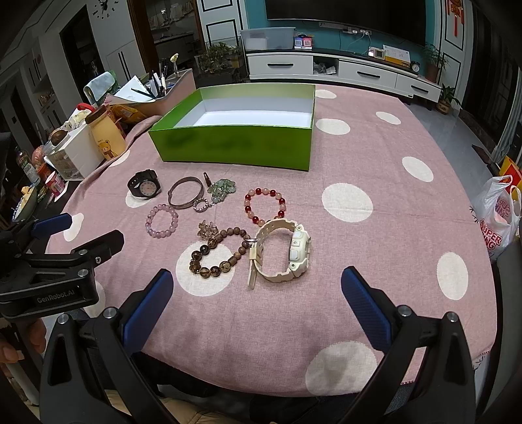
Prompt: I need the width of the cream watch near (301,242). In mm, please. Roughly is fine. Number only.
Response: 59

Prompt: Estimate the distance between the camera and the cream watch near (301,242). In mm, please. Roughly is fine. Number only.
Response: 178

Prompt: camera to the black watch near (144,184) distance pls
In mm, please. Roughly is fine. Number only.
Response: 275

